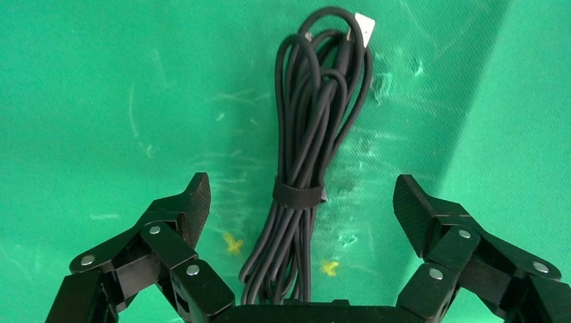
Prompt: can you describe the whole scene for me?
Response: a black cable is folded into a long bundle and held together with a dark strap, with a silvery plug showing near the top. it lies on a scuffed green surface with a couple of small yellow marks. the two black fingers of an open gripper sit on either side of it.

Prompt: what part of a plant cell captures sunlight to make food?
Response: the chloroplast

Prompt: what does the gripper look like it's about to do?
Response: pick something up

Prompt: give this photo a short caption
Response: bundled black cable on green surface

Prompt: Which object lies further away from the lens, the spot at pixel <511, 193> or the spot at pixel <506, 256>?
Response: The spot at pixel <511, 193>.

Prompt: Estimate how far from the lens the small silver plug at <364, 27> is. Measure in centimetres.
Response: 14.9 centimetres.

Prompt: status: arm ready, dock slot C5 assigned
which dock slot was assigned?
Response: the assigned dock slot is C5.

